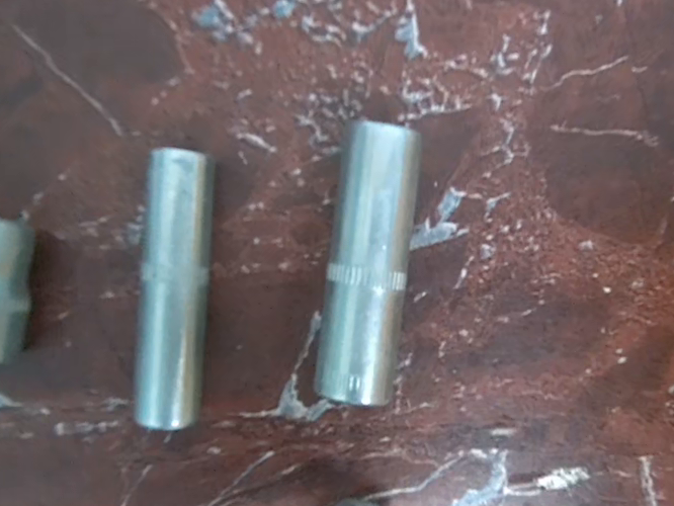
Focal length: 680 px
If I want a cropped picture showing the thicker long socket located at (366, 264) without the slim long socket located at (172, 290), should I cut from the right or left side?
left

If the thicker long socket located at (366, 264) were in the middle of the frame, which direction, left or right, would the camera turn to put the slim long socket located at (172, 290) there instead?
left

